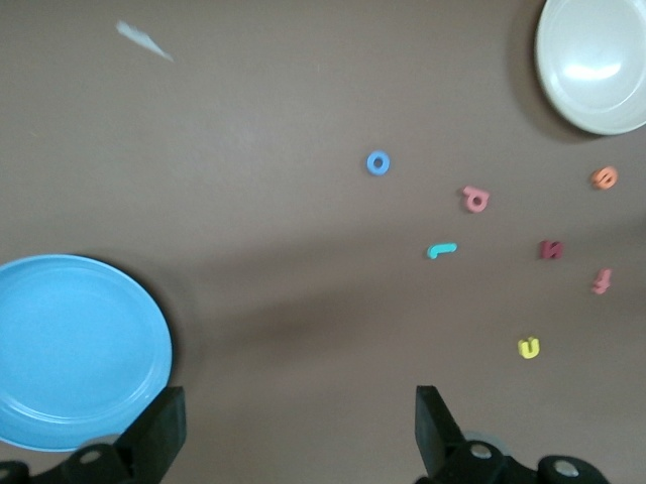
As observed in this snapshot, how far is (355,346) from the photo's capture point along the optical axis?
0.453 metres

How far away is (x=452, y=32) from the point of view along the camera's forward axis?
42.5cm

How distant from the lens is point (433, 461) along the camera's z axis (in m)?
0.122

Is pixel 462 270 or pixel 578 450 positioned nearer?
pixel 462 270

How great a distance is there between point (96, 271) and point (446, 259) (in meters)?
0.375

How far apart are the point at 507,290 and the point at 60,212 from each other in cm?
50.2

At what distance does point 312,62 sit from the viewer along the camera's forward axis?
402mm

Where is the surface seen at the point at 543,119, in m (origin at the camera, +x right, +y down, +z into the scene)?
(0.258, -0.151, 0.460)

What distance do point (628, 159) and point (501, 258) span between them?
21.1cm

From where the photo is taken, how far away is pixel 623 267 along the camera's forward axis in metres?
0.510

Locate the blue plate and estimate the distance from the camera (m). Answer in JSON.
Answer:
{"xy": [81, 348], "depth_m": 0.391}

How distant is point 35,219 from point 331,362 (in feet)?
1.104

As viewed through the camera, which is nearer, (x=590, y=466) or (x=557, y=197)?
(x=590, y=466)

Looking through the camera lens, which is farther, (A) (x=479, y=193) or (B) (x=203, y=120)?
(A) (x=479, y=193)

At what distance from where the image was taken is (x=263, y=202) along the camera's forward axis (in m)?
0.412

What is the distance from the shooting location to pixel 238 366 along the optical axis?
430 mm

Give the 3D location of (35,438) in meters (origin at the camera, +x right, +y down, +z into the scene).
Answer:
(-0.287, 0.190, 0.384)

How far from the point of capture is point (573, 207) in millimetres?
484
